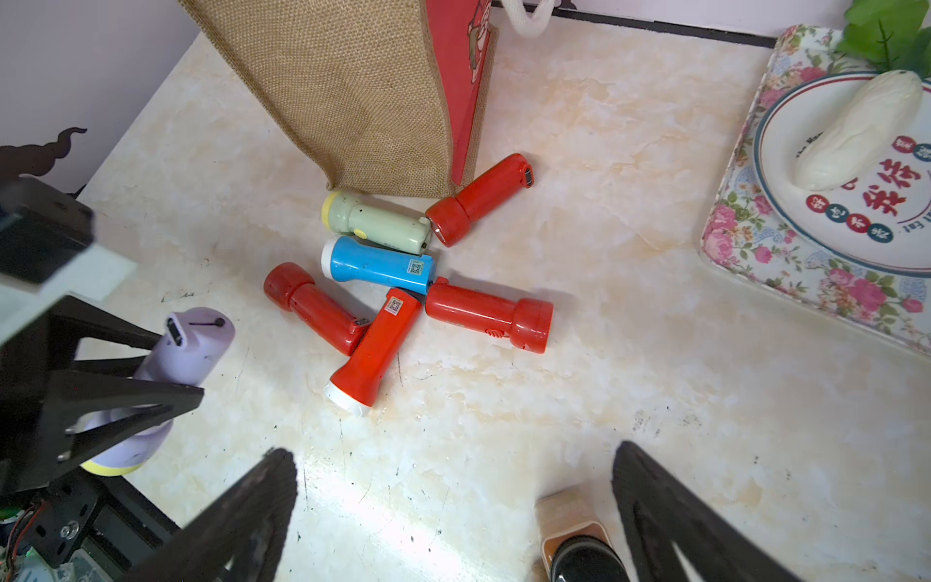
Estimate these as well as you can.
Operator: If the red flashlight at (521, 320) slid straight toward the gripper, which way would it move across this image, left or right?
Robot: left
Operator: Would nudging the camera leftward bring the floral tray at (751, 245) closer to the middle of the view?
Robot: no
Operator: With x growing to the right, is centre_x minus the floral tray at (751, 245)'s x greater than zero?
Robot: no
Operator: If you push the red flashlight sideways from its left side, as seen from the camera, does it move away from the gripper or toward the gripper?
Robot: away from the gripper
